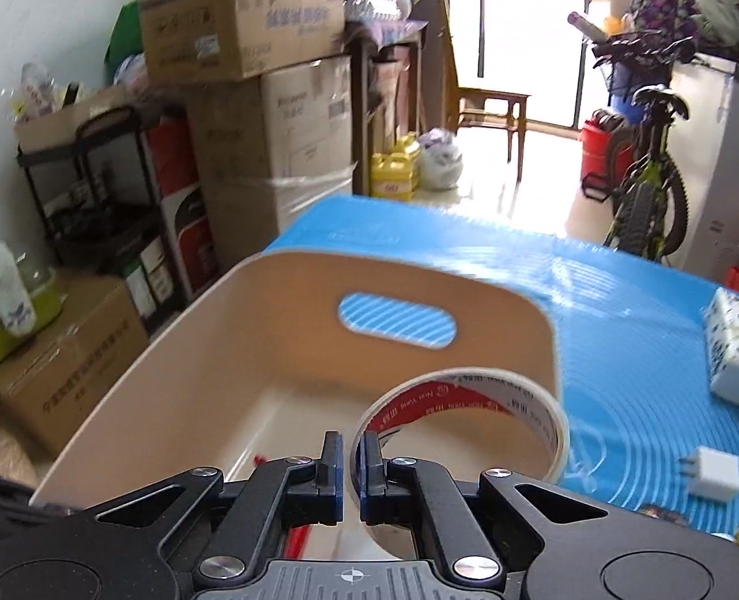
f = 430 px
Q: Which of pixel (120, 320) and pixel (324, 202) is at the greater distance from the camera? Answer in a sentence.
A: Pixel (120, 320) lies farther out.
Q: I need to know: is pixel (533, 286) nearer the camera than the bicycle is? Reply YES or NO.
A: YES
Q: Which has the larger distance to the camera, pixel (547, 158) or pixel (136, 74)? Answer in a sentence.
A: Pixel (547, 158) lies farther out.
